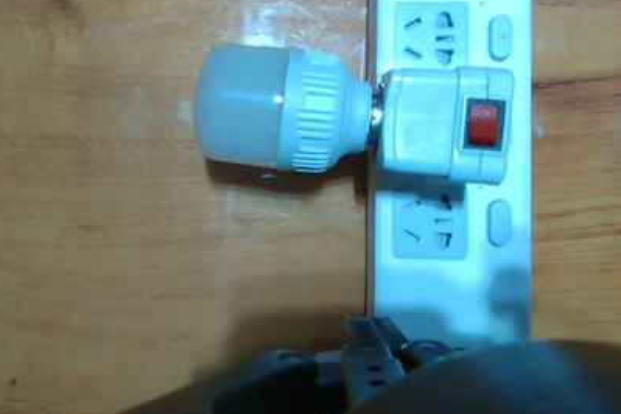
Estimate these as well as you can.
[request] A point further along the ray from the bulb past the socket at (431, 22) lies on which side of the socket, right or left?
[reply] right
[request] Turn this photo 90° to the right: does the bulb end up below or above the socket?
[reply] above
[request] Which of the socket or the red switch sits with a smaller gap to the image's lower border?
[reply] the red switch
[request] If you crop this photo from the top edge downward, is the socket the last of the two to be cut away, compared with the red switch?
[reply] no
[request] Should the camera pan left to bring the red switch to the centre of the shot?
[reply] no
